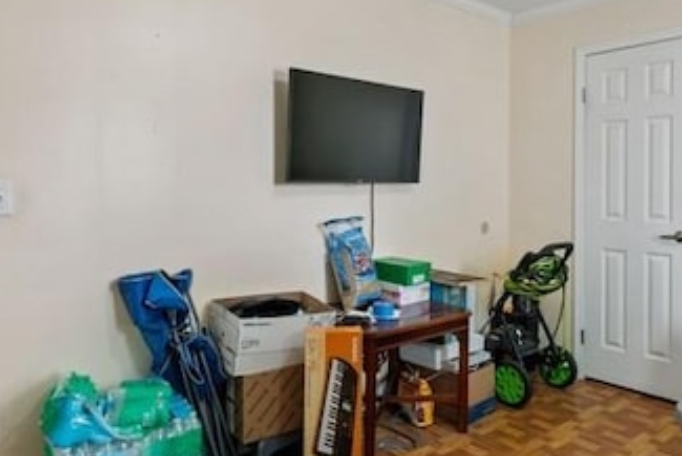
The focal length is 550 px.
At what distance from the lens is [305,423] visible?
238cm

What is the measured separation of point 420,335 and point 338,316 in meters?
0.41

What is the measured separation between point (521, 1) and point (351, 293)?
7.61 feet

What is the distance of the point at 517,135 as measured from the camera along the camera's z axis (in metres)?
3.94

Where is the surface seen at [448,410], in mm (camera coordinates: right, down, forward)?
(604, 1009, 3090)

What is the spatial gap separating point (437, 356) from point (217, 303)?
119 cm

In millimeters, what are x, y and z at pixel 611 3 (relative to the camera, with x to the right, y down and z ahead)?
(1711, -1417, 3357)

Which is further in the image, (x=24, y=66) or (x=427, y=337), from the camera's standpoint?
(x=427, y=337)

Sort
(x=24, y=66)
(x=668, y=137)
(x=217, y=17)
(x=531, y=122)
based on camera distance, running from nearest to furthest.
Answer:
1. (x=24, y=66)
2. (x=217, y=17)
3. (x=668, y=137)
4. (x=531, y=122)

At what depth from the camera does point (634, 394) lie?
3.38 meters

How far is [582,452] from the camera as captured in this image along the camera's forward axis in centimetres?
267

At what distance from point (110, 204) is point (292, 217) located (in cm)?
90

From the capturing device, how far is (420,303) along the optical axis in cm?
297

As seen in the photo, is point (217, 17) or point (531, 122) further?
point (531, 122)

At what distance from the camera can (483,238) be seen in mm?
3870

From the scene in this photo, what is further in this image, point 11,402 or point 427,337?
point 427,337

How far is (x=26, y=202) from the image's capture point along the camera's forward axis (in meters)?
2.09

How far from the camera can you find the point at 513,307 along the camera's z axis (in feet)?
11.1

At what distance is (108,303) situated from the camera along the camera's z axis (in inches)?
90.2

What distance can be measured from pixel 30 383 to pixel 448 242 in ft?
8.05

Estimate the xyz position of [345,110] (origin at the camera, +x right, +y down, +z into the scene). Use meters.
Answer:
(0.03, -0.62, 2.88)

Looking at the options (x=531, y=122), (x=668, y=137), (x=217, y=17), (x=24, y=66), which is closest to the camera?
(x=24, y=66)

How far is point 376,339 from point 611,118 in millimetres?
2162
